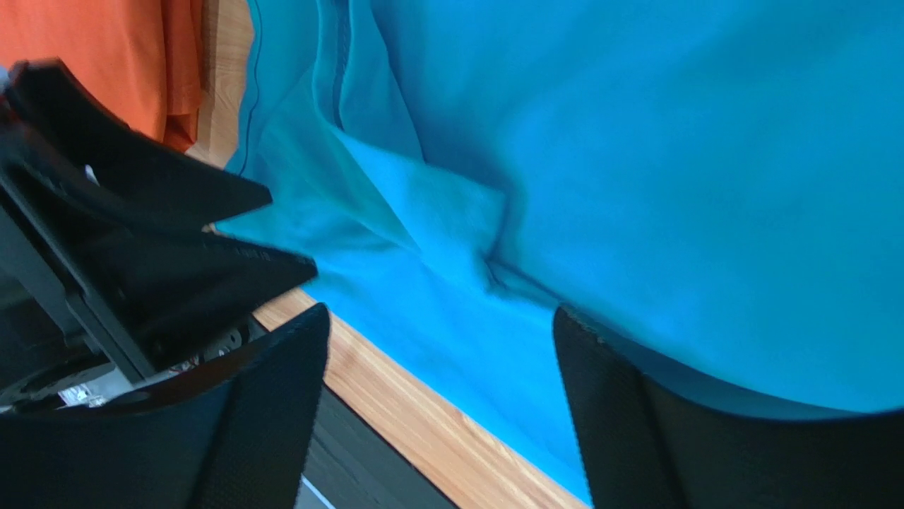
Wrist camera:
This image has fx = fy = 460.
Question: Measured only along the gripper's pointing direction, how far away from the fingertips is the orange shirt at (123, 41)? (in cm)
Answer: Around 18.4 cm to go.

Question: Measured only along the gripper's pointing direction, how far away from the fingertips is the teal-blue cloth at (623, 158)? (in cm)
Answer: Around 6.3 cm to go.

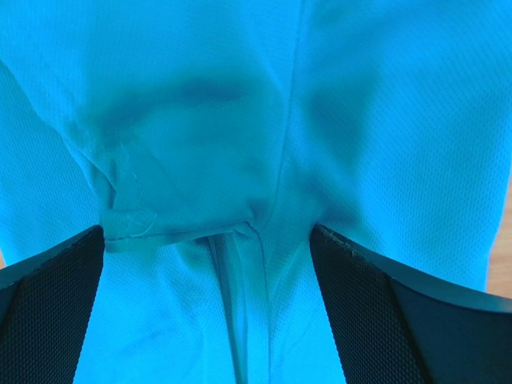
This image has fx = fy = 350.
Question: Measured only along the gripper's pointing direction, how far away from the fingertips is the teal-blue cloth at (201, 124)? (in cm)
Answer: Around 2.5 cm to go.

